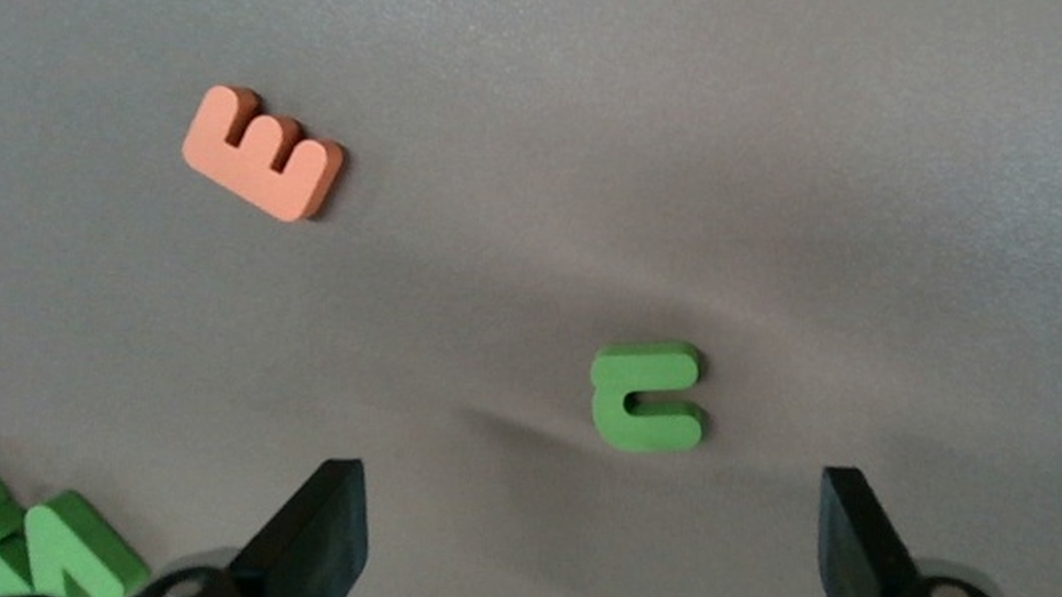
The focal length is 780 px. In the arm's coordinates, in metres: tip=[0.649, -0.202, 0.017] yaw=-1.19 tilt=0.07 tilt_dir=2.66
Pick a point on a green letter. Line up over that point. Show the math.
Green letter: pixel (613, 404)
Spot straight below the gripper: (605, 456)
Gap right in the image ~ 0.003 m
Gap up in the image ~ 0.016 m
Image right, in the arm's axes = (cos(yaw), sin(yaw)) = (cos(-1.19), sin(-1.19)) = (0.372, -0.928)
Image up, in the arm's axes = (-sin(yaw), cos(yaw)) = (0.928, 0.372)
Move = gap right * image right + gap up * image up = 0.003 * (0.372, -0.928) + 0.016 * (0.928, 0.372) = (0.016, 0.003) m
New position = tip + move = (0.649, -0.202) + (0.016, 0.003) = (0.665, -0.199) m
Length of the move = sqrt(0.016**2 + 0.003**2) = 0.016 m
Lined up before the move (within 0.02 m)? 0.016 < 0.02, so yes
